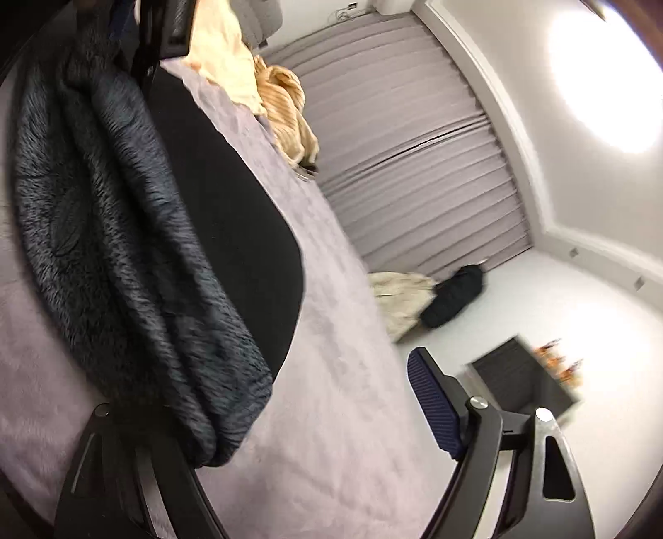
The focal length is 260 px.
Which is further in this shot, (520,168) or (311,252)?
(520,168)

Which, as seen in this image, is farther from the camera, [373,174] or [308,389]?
[373,174]

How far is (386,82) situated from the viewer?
5.151ft

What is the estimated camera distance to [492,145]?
1.696 m

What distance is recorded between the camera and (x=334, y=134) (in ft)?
5.741

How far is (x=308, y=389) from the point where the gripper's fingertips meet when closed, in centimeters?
6.5

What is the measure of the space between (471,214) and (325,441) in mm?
2355

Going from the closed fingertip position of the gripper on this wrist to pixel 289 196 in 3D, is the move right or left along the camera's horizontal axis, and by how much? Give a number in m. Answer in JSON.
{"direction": "left", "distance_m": 0.074}

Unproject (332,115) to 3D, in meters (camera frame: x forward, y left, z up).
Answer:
(1.691, -0.056, 1.317)

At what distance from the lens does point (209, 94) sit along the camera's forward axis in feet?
1.052

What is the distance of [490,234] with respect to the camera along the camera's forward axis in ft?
6.644

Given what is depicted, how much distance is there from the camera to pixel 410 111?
165.7 cm

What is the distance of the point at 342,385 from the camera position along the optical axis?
236mm

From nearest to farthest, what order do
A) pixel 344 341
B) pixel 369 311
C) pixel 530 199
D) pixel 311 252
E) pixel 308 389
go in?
pixel 308 389
pixel 344 341
pixel 311 252
pixel 369 311
pixel 530 199

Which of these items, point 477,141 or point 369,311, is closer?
point 369,311

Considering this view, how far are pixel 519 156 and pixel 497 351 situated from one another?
1.667m

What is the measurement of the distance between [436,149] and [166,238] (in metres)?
2.241

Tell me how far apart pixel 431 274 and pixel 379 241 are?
59.5 centimetres

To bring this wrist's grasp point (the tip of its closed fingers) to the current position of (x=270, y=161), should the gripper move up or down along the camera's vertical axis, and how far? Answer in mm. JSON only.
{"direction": "up", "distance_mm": 297}

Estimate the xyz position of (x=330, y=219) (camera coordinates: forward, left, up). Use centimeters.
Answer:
(121.6, -2.9, 31.1)

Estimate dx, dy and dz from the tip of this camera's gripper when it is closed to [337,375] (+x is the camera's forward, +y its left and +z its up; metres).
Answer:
(0.108, -0.011, -0.054)

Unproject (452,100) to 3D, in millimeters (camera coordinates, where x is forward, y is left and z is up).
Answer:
(1577, -1100, 1580)

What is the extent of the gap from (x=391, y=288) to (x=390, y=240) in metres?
0.409

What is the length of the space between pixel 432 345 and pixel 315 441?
188.5 cm

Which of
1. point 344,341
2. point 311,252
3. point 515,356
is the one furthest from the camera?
point 515,356

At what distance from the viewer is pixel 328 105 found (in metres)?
1.663

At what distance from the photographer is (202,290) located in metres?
0.077
